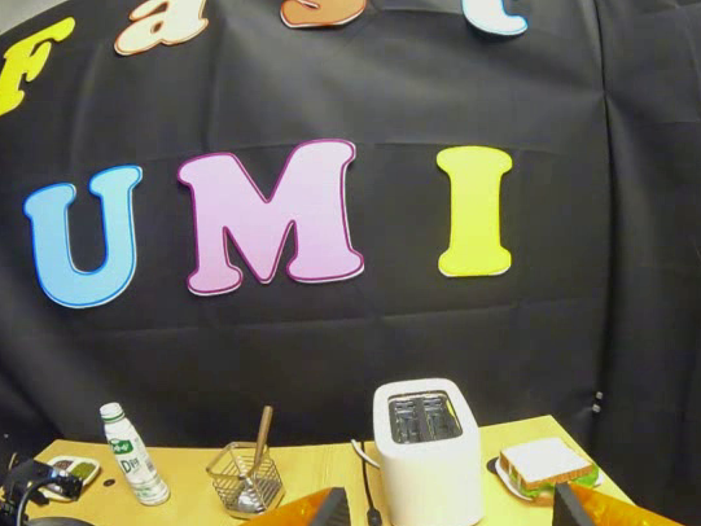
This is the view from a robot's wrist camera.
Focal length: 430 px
### How much more depth does the point at 398,104 have than the point at 511,482?
38.2 centimeters behind.

### The point at 424,412 closer than the point at 298,218?
yes

### Can you tell how far the point at 233,512 is from the camera?
Its depth is about 52.0 centimeters.

### does the point at 152,112 sit further than 50 centimeters away from the lens
yes

### Looking at this photo, what's the depth of the point at 100,385?
That's 83.4 centimeters.

### Taking depth into account, what's the distance between the point at 233,512 and the point at 424,412?
Roughly 35.7 centimeters.

